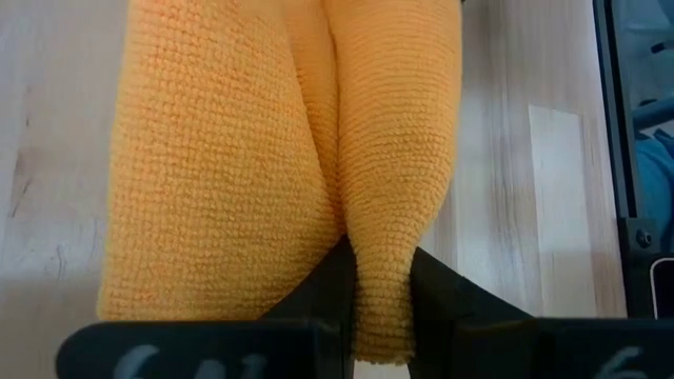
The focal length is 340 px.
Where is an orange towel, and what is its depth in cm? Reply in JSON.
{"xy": [289, 96], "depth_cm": 9.5}
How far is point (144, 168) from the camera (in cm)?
7.8
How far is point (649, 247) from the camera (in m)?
0.166
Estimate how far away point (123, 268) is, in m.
0.077
